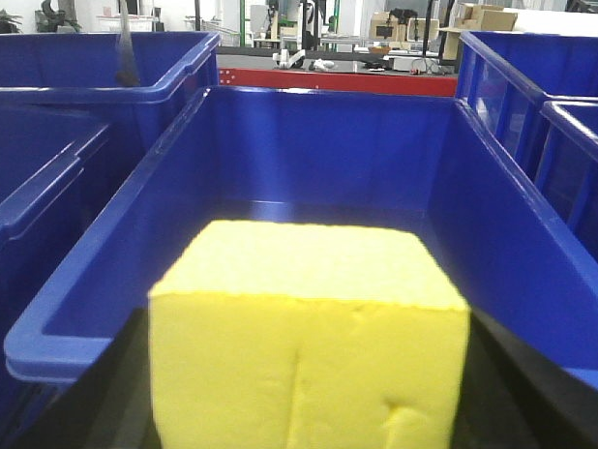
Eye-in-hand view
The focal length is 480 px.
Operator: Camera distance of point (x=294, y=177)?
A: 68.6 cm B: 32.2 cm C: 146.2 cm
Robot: A
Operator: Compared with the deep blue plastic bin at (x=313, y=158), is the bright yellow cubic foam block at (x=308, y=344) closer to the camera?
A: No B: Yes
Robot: B
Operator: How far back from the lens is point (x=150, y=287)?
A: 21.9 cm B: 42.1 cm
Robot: B
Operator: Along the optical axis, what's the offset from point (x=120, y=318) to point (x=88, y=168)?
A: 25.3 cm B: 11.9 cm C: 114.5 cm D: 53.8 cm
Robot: B
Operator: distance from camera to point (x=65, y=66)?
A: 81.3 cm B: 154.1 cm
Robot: A
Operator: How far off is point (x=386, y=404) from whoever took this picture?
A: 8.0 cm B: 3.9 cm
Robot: A
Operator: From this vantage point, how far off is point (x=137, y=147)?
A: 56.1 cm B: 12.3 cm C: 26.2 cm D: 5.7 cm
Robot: A
